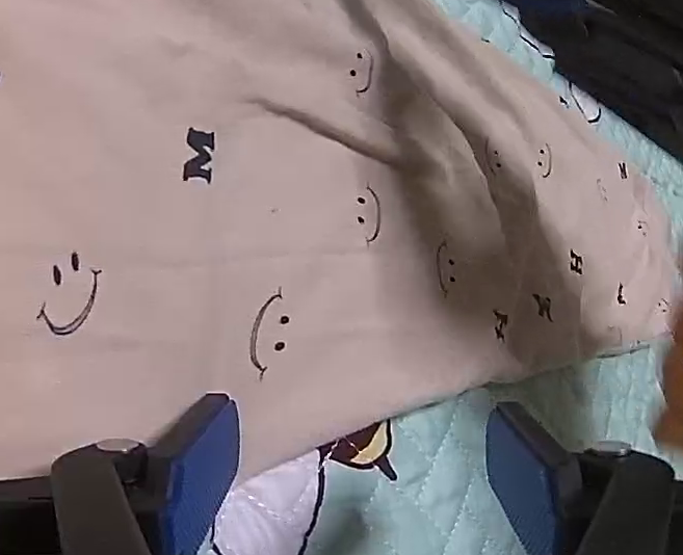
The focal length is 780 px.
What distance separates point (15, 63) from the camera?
0.13 metres

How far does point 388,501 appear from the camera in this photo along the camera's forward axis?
0.18 m

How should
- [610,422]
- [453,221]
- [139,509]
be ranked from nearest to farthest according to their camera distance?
[139,509] < [453,221] < [610,422]

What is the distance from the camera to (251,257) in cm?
16.1

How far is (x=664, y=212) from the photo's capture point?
1.496 feet

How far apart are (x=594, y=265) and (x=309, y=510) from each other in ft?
0.68

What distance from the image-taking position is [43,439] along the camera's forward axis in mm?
112

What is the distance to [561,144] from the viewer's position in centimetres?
33.9

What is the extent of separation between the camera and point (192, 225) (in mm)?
151

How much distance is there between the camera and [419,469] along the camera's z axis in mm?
192

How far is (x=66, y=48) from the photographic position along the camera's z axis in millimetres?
136

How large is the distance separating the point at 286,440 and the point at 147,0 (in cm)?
9.9

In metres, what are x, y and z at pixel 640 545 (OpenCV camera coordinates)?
(0.032, 0.030, 0.077)

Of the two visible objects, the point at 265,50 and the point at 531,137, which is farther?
the point at 531,137

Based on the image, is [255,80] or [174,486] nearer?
[174,486]

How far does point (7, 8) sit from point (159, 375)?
2.87 inches

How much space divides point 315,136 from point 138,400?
0.294ft

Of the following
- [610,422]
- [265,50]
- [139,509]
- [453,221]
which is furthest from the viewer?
[610,422]

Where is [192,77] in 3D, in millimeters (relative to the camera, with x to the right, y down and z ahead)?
(-33, -43, 163)

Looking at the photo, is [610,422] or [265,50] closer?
[265,50]

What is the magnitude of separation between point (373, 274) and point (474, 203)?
7.1cm

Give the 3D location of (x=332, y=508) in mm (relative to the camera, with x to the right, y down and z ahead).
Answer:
(-2, 51, 164)

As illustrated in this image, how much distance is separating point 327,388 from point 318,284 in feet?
0.08
